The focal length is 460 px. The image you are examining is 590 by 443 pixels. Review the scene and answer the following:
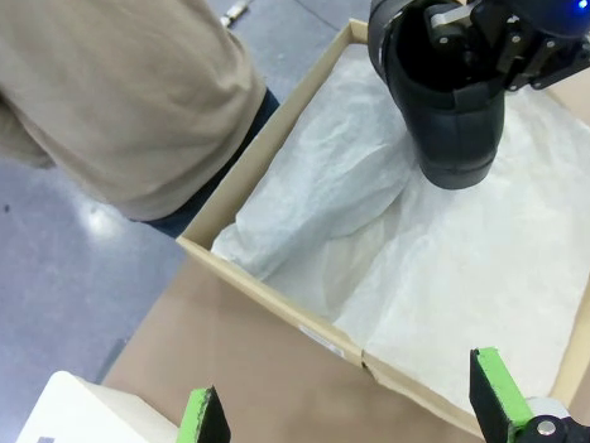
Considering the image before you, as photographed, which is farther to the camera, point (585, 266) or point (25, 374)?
point (25, 374)

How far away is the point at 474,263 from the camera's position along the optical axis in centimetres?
39.4

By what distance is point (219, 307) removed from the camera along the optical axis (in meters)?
0.53

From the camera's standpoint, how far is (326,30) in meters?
1.86

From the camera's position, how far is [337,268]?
52.2 centimetres

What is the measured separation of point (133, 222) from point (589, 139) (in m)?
1.68

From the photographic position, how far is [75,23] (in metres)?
0.43

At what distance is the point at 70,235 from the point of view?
1.85 meters

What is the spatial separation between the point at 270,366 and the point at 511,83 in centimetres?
37.7

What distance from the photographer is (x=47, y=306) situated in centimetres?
173.8

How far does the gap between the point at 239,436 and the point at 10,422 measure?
67.36 inches

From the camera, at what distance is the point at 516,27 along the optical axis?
0.773 ft

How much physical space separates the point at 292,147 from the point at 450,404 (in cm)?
30.2

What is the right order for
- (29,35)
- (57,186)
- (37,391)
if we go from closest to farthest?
(29,35)
(37,391)
(57,186)

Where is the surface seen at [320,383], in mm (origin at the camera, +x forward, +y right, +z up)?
(478, 27, -176)

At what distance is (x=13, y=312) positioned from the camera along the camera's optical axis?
177.2 centimetres

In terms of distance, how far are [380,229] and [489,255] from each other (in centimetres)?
15.5

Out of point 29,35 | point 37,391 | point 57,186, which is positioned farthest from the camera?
point 57,186

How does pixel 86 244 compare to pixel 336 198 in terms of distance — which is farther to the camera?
pixel 86 244

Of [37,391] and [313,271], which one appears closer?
[313,271]

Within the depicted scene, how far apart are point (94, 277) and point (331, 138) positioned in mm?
1572

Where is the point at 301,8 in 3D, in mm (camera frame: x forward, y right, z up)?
(1943, 24, 974)

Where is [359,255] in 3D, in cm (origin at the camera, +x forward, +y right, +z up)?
(52.2, 7.4, -3.9)
